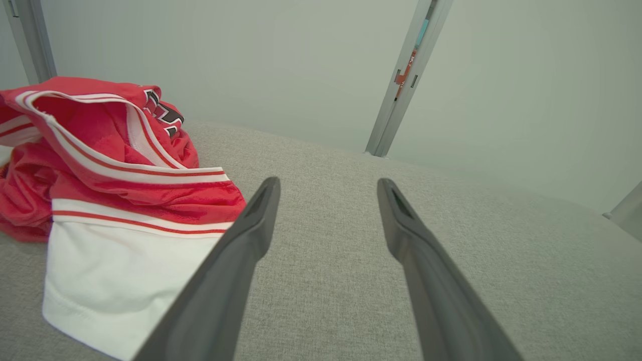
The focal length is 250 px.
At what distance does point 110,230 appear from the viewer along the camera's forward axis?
18.9 cm

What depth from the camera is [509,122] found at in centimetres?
73.9

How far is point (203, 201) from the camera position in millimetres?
236

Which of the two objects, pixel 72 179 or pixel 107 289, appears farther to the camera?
pixel 72 179

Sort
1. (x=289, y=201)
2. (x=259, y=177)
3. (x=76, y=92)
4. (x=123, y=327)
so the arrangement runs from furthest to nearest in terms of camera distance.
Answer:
(x=259, y=177), (x=289, y=201), (x=76, y=92), (x=123, y=327)

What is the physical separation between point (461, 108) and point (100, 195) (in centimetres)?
82.5

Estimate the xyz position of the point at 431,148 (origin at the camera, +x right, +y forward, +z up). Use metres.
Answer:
(0.359, 0.792, 0.076)

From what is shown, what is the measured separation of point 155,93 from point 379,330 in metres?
0.324

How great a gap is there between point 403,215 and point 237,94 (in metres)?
0.735

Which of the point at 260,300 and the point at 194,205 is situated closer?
the point at 260,300

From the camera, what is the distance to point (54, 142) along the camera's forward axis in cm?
16.1

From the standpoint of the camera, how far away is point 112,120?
0.689ft

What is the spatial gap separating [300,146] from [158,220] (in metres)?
0.273

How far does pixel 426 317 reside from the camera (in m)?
0.063

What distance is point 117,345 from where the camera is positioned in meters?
0.151

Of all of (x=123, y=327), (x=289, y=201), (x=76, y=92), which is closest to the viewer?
(x=123, y=327)

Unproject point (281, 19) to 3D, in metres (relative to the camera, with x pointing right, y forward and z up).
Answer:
(-0.102, 0.620, 0.391)

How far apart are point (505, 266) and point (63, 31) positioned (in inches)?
44.35

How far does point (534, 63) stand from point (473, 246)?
657 mm

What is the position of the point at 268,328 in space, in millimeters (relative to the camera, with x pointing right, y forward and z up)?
(-40, 183, -119)

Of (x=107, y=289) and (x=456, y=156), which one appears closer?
(x=107, y=289)

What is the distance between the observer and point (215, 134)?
41.4 centimetres

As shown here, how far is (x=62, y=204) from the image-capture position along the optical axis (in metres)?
0.178
